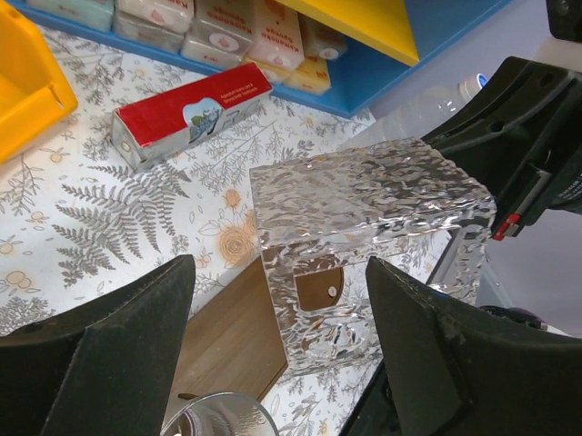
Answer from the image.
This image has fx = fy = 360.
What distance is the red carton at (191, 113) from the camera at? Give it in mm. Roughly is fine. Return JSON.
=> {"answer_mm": 352}
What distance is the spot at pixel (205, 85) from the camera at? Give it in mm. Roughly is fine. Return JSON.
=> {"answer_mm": 372}
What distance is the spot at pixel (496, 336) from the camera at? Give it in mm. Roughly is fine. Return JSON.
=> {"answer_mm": 66}
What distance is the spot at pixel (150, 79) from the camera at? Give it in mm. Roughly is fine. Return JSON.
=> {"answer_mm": 391}
